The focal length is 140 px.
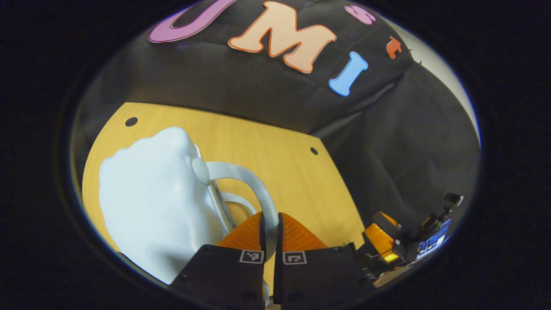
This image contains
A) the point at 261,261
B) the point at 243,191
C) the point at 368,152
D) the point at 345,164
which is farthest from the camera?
the point at 345,164

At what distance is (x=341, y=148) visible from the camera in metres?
0.884

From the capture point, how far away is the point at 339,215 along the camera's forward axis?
0.502 metres

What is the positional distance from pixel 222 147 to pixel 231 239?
413 mm

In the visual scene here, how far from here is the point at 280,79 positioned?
442 millimetres

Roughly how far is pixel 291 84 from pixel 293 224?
21.49 inches

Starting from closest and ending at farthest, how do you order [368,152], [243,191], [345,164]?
[243,191] → [368,152] → [345,164]

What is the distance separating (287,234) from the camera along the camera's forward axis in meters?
0.094

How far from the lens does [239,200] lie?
305 millimetres

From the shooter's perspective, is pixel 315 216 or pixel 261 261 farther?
pixel 315 216

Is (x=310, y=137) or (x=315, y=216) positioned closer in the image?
(x=315, y=216)

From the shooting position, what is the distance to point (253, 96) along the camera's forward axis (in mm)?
492

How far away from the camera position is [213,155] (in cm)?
41.2

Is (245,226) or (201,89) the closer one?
(245,226)

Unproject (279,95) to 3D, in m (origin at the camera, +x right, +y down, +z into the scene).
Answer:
(0.015, -0.296, 0.516)

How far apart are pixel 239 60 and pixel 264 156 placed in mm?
414

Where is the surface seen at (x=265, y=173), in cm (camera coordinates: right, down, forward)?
(-3.3, 5.7, 47.1)

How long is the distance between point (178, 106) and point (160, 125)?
0.140 meters

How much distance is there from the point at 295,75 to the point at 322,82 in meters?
0.134

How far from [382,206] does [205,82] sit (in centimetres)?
117.6

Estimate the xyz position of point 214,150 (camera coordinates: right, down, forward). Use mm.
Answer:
(-202, -29, 424)

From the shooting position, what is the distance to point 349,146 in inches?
32.48

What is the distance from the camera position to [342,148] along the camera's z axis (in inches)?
34.44
